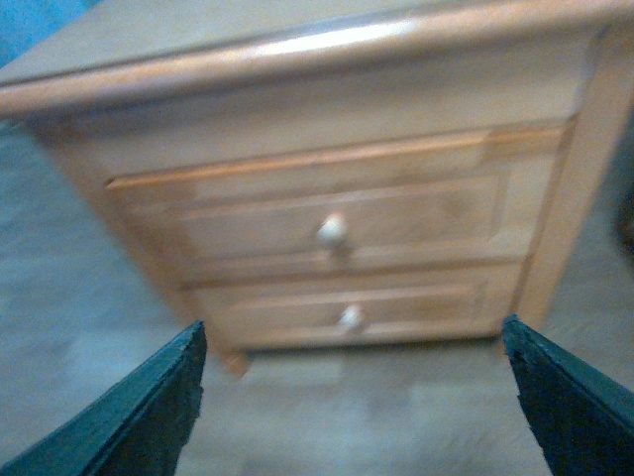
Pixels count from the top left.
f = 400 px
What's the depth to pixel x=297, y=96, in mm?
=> 275
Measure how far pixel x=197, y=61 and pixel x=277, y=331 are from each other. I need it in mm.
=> 355
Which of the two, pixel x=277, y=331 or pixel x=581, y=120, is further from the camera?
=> pixel x=277, y=331
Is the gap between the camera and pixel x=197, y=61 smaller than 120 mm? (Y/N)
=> N
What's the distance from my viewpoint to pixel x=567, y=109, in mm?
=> 279
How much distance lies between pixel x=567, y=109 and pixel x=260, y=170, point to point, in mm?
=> 233
